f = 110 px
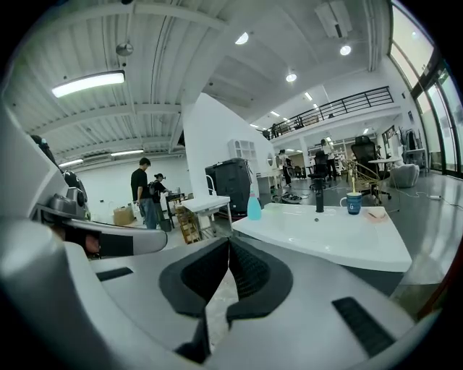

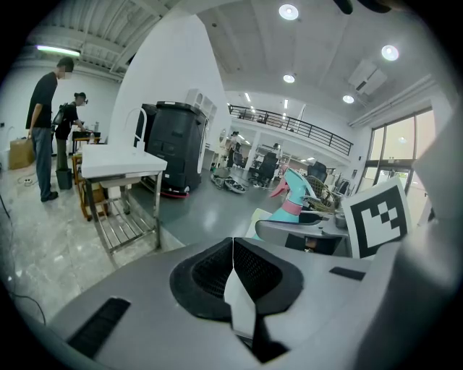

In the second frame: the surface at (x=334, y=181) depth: 431 cm
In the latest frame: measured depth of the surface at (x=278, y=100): 553 cm
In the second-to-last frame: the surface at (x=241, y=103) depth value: 626 cm
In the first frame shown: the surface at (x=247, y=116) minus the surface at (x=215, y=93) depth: 201 cm
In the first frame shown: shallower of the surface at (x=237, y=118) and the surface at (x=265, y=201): the surface at (x=265, y=201)
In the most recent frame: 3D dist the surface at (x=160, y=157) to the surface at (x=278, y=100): 765 cm
